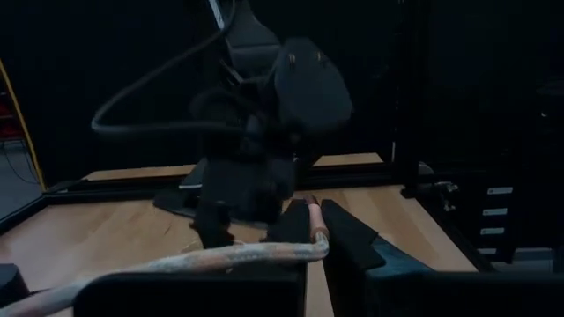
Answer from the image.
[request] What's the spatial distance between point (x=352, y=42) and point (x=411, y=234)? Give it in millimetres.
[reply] Approximately 627 millimetres.
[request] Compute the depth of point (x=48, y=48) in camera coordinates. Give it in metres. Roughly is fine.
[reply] 1.06 metres from the camera.
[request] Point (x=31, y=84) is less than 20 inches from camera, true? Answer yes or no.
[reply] No
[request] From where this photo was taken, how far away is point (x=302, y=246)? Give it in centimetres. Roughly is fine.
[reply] Looks like 7 centimetres.
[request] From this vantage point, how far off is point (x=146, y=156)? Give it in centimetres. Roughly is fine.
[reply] Around 115 centimetres.
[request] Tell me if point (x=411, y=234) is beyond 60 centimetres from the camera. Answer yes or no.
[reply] No
